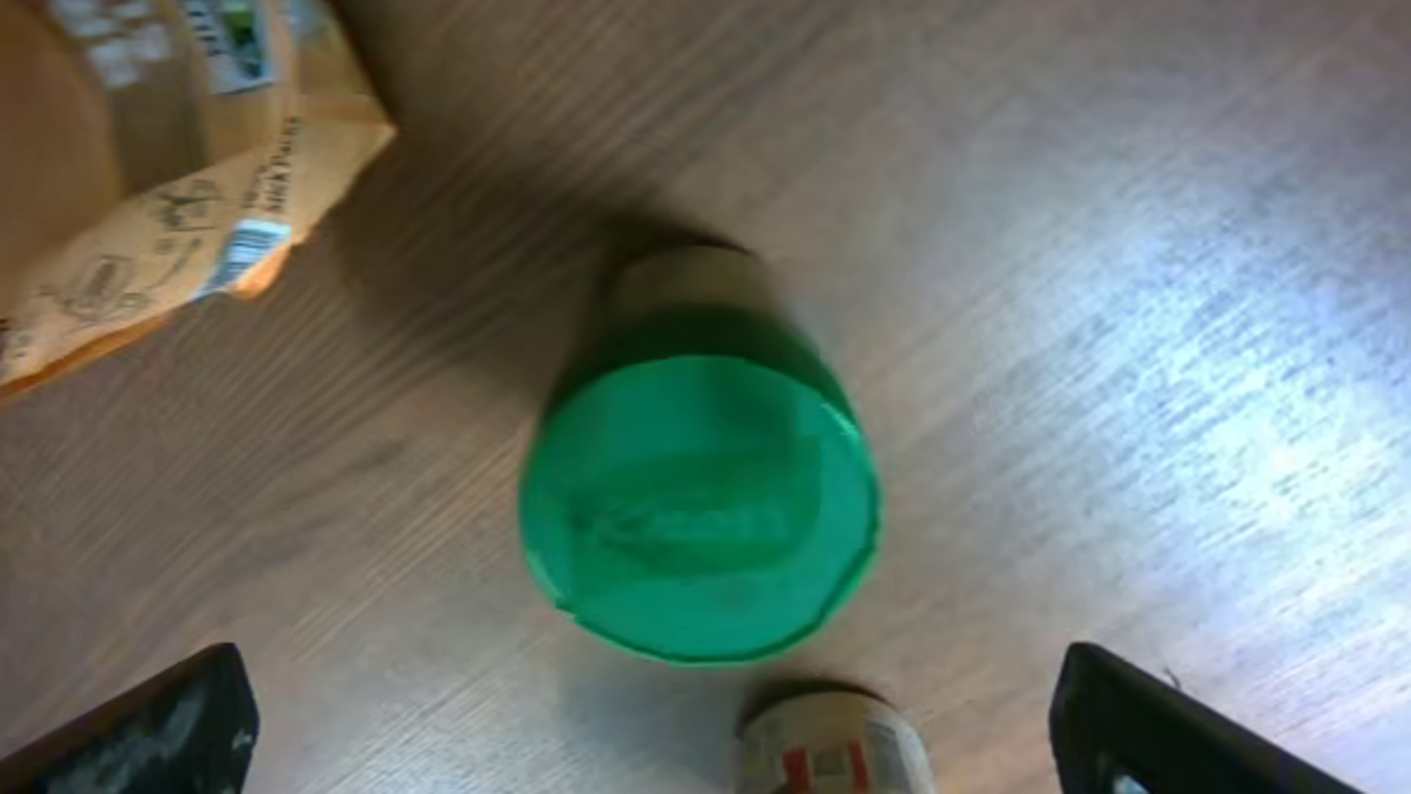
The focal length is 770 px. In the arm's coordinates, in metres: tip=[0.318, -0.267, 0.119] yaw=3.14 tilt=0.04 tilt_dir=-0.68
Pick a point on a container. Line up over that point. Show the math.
Container: at (698, 476)
Going straight down, the gripper lands at: (671, 502)
Offset right in the picture ~ 0.004 m
Offset up in the picture ~ 0.005 m
Picture right, in the arm's axes = (cos(yaw), sin(yaw)) = (cos(3.14), sin(3.14)) = (-1.000, 0.002)
Picture up, in the arm's axes = (-sin(yaw), cos(yaw)) = (-0.002, -1.000)
Move = offset right * picture right + offset up * picture up = 0.004 * (-1.000, 0.002) + 0.005 * (-0.002, -1.000) = (-0.004, -0.005) m
Goal = tip + move = (0.318, -0.267) + (-0.004, -0.005) = (0.314, -0.272) m
Length of the move = sqrt((-0.004)**2 + (-0.005)**2) = 0.006 m
Already lined up (within 0.02 m)? 0.006 < 0.02, so yes
